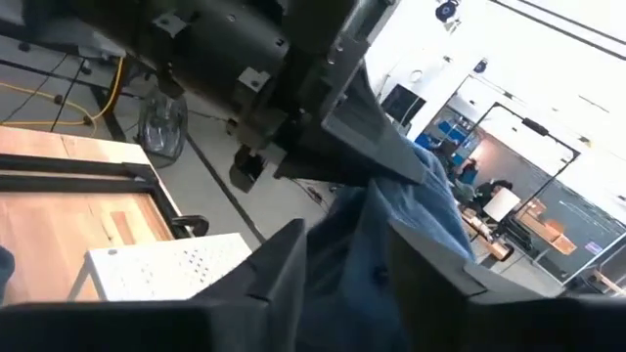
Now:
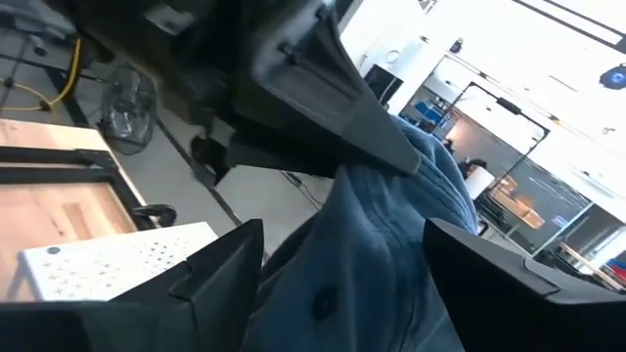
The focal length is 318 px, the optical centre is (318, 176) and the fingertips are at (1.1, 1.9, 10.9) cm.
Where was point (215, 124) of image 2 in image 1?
[269, 147]
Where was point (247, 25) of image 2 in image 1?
[311, 84]
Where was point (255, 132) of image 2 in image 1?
[302, 154]
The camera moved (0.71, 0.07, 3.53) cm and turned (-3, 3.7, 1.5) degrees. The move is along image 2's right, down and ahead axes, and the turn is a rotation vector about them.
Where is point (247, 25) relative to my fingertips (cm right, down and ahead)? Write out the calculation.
Match in image 1: (311, 84)
Lens distortion: small
With the camera's turn undone = (311, 84) rotated by (3, -3.7, -1.5) degrees = (287, 66)
Shift in y = 66 - 25 = 41 px
Pixels from centre = 66 - 176 = -110 px
Depth = (focal length × move down - pixels from centre × move ahead) / shift = (318 × 0.07 - (-110) × 3.53) / 41 = (22.26 - (-388.3)) / 41 = 410.56 / 41 = 10.0 cm
Right of the camera = (x - centre x) × depth / focal length = (247 - 318) × 10.0 / 318 = -2.2 cm
Down from the camera = (y - centre y) × depth / focal length = (25 - 176) × 10.0 / 318 = -4.7 cm
From the fingertips = (right, down, depth) - fingertips = (-2.2, -4.7, 10.0) - (1.1, 1.9, 10.9) = (-3.3, -6.6, -0.9) cm
Between the fingers? no
